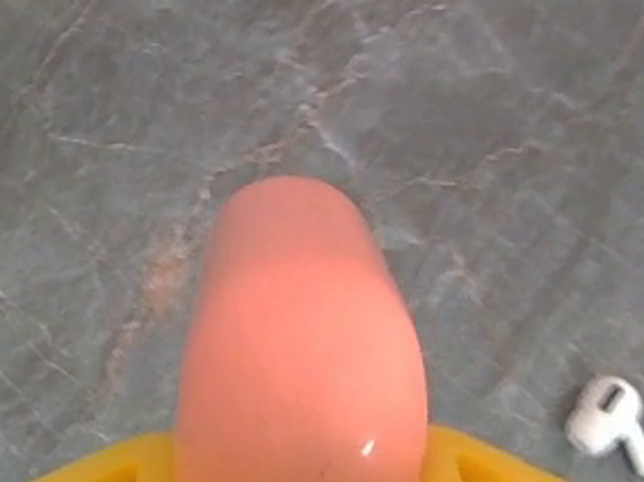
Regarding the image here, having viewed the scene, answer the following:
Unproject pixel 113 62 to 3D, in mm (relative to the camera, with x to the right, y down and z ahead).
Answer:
(-54, -46, 227)

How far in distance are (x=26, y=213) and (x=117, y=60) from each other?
47mm

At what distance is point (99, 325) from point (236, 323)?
0.148m

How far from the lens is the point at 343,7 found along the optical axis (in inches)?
10.25

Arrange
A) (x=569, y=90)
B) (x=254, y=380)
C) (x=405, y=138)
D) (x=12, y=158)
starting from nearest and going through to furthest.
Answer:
(x=254, y=380)
(x=12, y=158)
(x=405, y=138)
(x=569, y=90)

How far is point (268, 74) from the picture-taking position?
245mm

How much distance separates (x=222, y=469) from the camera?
70mm

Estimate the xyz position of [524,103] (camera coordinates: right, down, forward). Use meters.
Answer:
(0.063, -0.043, 0.281)

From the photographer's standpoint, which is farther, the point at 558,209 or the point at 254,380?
the point at 558,209

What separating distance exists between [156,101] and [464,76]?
3.85 inches

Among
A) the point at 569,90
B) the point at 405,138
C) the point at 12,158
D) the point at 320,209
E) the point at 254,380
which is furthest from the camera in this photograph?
the point at 569,90

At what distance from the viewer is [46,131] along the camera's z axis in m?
0.217

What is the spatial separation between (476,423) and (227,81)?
0.375 feet

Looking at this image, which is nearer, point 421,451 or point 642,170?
point 421,451

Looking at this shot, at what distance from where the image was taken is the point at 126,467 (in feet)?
0.267

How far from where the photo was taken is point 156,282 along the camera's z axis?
222 millimetres

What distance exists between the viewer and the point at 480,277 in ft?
0.857

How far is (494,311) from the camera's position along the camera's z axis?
261 millimetres

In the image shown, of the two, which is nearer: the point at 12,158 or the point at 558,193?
the point at 12,158

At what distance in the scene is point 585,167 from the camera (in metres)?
0.285

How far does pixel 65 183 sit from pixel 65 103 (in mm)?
21

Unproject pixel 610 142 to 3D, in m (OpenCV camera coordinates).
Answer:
(0.093, -0.032, 0.292)

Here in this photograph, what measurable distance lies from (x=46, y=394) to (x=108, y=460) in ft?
0.434
